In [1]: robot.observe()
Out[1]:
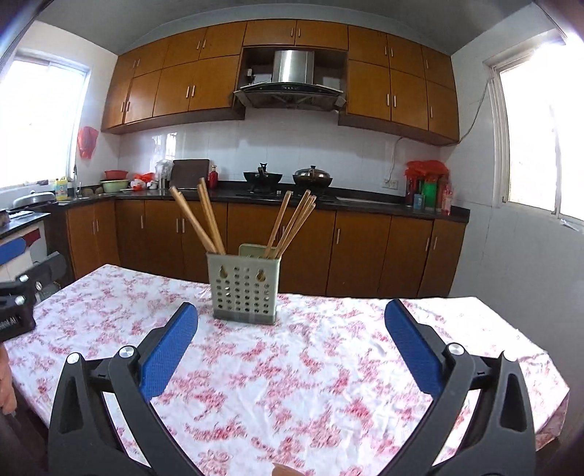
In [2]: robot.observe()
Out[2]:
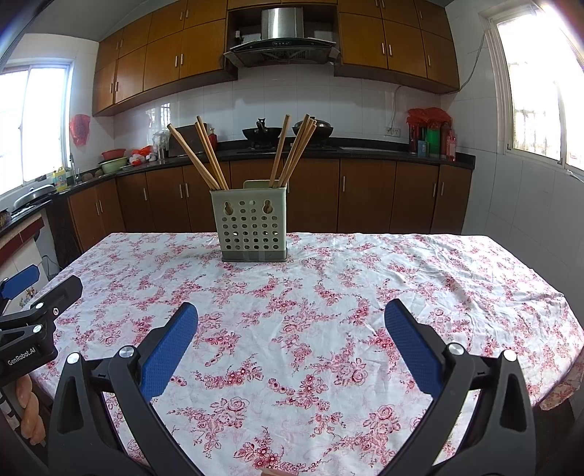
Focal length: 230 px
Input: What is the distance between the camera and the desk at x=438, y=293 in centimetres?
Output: About 31 cm.
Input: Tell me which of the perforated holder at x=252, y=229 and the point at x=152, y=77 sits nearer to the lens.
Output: The perforated holder at x=252, y=229.
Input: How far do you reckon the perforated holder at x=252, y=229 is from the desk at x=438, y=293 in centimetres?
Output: About 35 cm.
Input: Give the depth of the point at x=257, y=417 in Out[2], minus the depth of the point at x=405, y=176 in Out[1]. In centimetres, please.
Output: -181 cm.
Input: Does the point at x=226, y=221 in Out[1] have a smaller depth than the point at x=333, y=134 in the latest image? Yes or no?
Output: Yes.
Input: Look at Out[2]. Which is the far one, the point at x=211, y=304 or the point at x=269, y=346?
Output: The point at x=211, y=304.
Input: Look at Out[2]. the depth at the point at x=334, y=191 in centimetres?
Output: About 153 cm.
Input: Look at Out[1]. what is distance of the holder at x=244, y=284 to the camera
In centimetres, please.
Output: About 40 cm.
